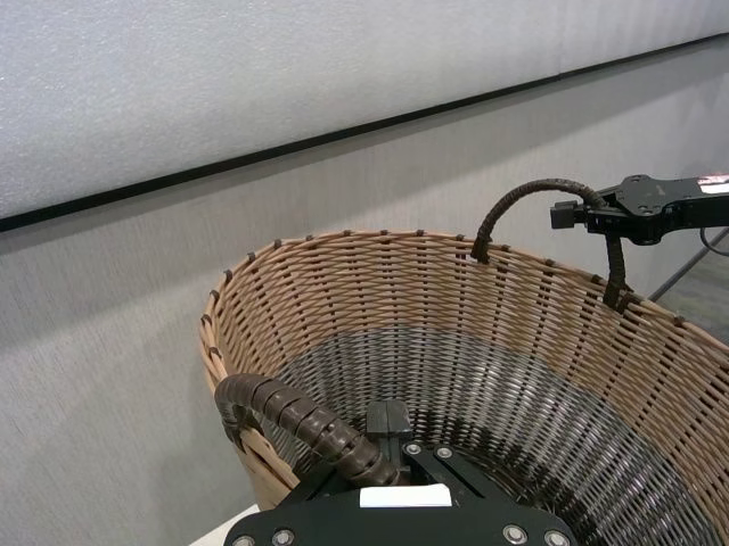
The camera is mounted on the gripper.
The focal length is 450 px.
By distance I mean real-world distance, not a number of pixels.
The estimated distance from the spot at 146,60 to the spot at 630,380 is 50.6 centimeters.
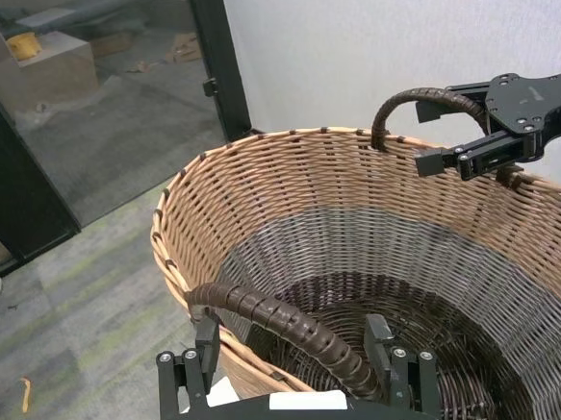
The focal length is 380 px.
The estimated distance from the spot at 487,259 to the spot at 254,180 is 26.4 centimeters.
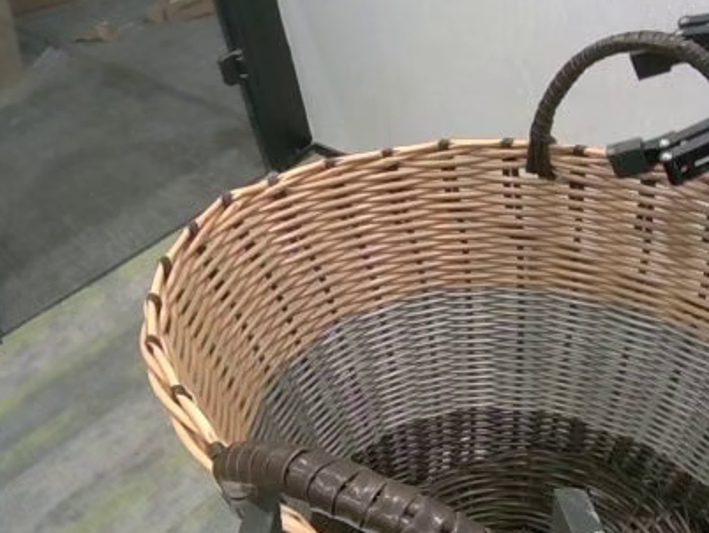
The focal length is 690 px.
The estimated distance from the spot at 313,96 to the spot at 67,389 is 105.0 centimeters.
